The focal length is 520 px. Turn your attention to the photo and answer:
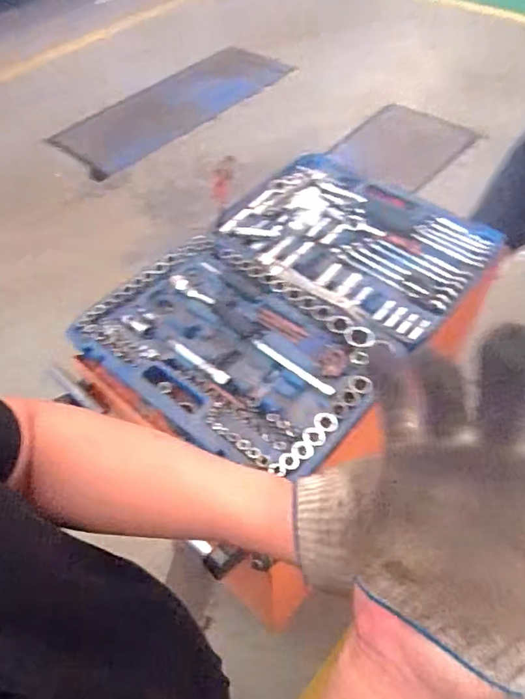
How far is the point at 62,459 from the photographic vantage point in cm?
41.8

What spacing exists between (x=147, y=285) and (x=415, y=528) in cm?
73.5

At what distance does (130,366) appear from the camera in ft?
2.659

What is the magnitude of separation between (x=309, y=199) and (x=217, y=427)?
56.2 centimetres

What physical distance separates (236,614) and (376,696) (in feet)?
4.481

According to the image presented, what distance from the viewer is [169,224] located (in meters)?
2.866

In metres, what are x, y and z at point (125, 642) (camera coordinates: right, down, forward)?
(-0.095, 0.204, 0.361)

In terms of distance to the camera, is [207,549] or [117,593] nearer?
[117,593]

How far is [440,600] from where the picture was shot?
0.269 metres

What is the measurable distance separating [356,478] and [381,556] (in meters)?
0.094

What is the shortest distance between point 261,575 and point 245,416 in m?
0.958

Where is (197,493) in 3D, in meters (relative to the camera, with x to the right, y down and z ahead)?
(-0.052, 0.115, 0.416)

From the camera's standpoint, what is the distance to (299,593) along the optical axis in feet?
4.884

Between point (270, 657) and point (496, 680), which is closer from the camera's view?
point (496, 680)

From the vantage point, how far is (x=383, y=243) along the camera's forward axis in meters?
0.997

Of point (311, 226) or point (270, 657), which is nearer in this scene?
point (311, 226)

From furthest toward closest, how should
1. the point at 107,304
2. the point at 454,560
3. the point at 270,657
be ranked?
the point at 270,657 → the point at 107,304 → the point at 454,560

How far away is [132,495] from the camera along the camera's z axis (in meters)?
0.417

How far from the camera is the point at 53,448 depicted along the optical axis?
42.2cm

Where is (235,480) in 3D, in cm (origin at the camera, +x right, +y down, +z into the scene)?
(-2.2, 10.6, 41.9)

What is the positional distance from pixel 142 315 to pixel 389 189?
1.961 feet

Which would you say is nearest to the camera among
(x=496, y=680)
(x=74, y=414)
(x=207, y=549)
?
(x=496, y=680)

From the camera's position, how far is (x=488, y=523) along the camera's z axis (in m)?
0.277
